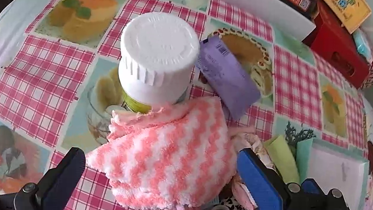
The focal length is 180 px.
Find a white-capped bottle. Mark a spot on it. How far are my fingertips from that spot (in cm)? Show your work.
Where the fingertips would meet: at (159, 144), depth ≈ 13.1 cm
White-capped bottle: at (158, 60), depth ≈ 10.2 cm
Forward = object depth - fingertip depth = 10.2 - 13.1 = -2.9 cm
Right of the fingertips ≈ -0.1 cm
Down from the fingertips ≈ -5.6 cm
Total distance = sqrt(forward^2 + right^2 + down^2) = sqrt((-2.9)^2 + (-0.1)^2 + (-5.6)^2) = 6.3 cm
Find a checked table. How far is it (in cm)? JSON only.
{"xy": [43, 72], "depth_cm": 19.3}
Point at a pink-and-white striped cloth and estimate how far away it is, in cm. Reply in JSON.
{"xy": [170, 154], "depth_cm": 13.6}
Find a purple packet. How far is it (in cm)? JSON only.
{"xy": [225, 75], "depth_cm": 20.5}
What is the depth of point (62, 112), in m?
0.180
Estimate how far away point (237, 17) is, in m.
0.262
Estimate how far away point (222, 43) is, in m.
0.222
